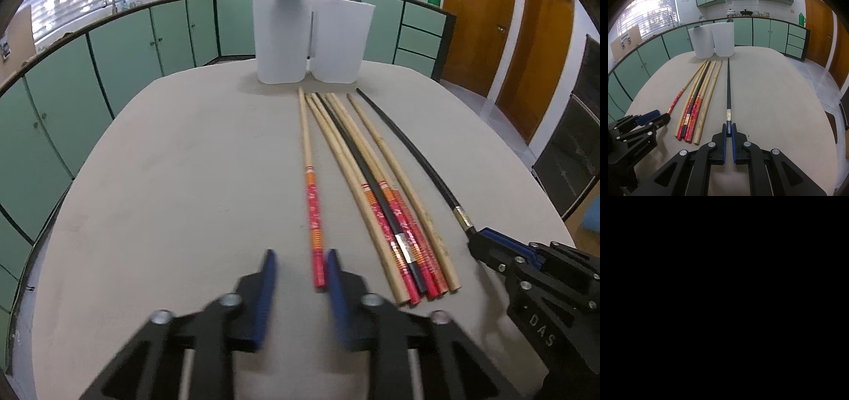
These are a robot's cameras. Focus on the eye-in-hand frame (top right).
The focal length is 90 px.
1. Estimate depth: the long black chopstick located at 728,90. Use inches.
6.7 in
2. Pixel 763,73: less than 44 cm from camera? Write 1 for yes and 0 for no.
1
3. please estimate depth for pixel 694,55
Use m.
0.350 m
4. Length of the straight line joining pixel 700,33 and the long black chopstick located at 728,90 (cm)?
21.6 cm
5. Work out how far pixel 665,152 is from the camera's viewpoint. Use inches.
4.1 in
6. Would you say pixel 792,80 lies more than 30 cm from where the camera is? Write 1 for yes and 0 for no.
0
